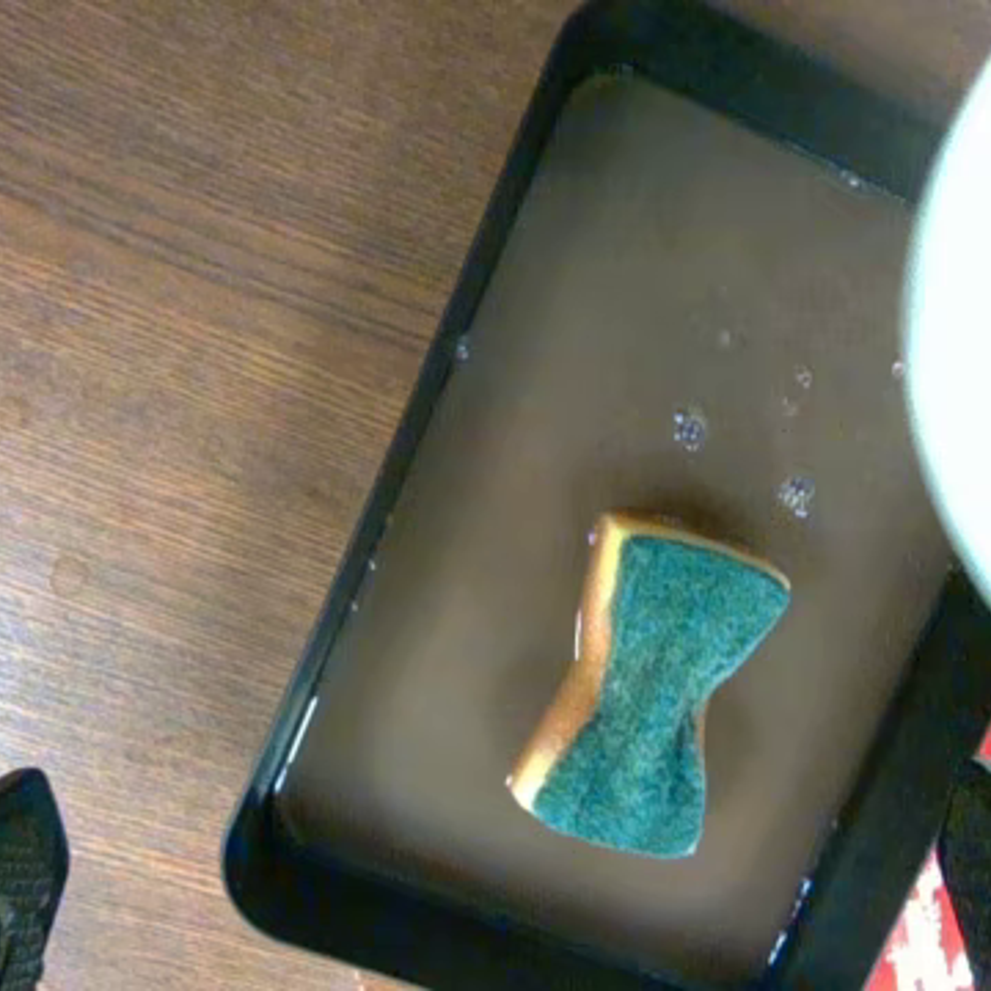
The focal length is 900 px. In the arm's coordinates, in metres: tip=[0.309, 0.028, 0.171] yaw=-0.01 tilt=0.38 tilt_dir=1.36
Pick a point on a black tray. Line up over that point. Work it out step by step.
Black tray: at (331, 907)
Where the gripper would land: (457, 561)
Gap right in the image ≈ -0.038 m
Gap up in the image ≈ -0.101 m
Image right, in the arm's axes = (cos(yaw), sin(yaw)) = (cos(-0.01), sin(-0.01)) = (1.000, -0.010)
Image up, in the arm's axes = (-sin(yaw), cos(yaw)) = (0.010, 1.000)
Move = gap right · image right + gap up · image up = -0.038 · (1.000, -0.010) + (-0.101) · (0.010, 1.000) = (-0.039, -0.101) m
Target = tip + move = (0.309, 0.028) + (-0.039, -0.101) = (0.270, -0.073) m
Distance to move = √((-0.039)² + (-0.101)²) = 0.108 m
Lined up before the move (within 0.02 m)? 0.108 ≥ 0.02, so no
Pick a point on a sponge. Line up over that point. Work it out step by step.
Sponge: at (681, 601)
Where the gripper would land: (457, 561)
Gap right in the image ≈ 0.061 m
Gap up in the image ≈ -0.007 m
Image right, in the arm's axes = (cos(yaw), sin(yaw)) = (cos(-0.01), sin(-0.01)) = (1.000, -0.010)
Image up, in the arm's axes = (-sin(yaw), cos(yaw)) = (0.010, 1.000)
Move = gap right · image right + gap up · image up = 0.061 · (1.000, -0.010) + (-0.007) · (0.010, 1.000) = (0.061, -0.008) m
Target = tip + move = (0.309, 0.028) + (0.061, -0.008) = (0.370, 0.020) m
Distance to move = √(0.061² + (-0.008)²) = 0.062 m
Lined up before the move (within 0.02 m)? 0.062 ≥ 0.02, so no
